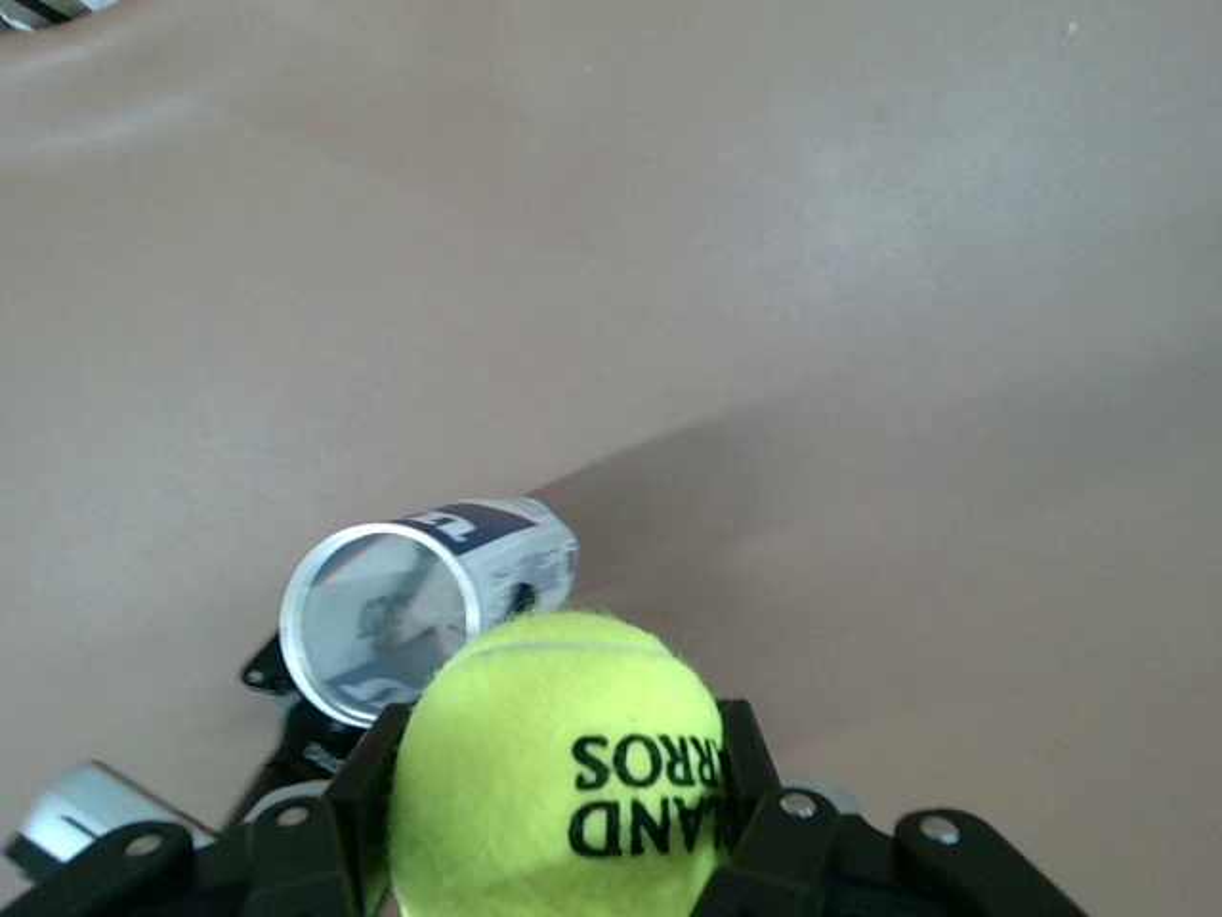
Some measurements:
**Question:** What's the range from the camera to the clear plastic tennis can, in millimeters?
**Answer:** 283mm

